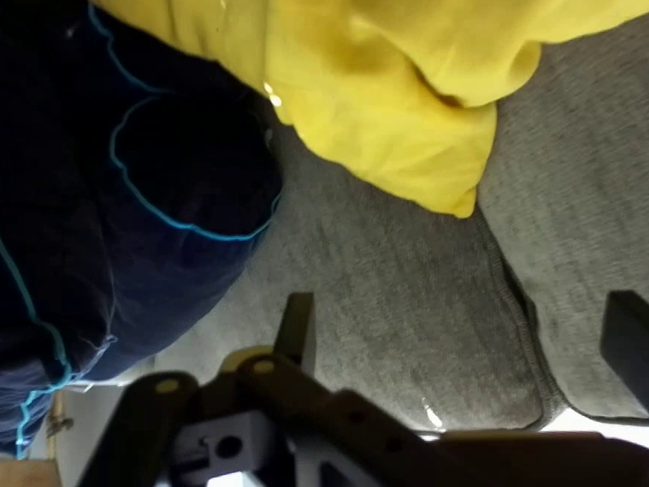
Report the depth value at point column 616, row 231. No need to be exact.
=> 34 centimetres
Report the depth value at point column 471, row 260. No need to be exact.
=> 43 centimetres
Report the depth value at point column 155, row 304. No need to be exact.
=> 51 centimetres
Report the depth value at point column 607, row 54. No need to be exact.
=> 31 centimetres
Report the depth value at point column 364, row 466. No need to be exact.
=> 8 centimetres
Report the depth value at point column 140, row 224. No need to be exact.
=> 43 centimetres
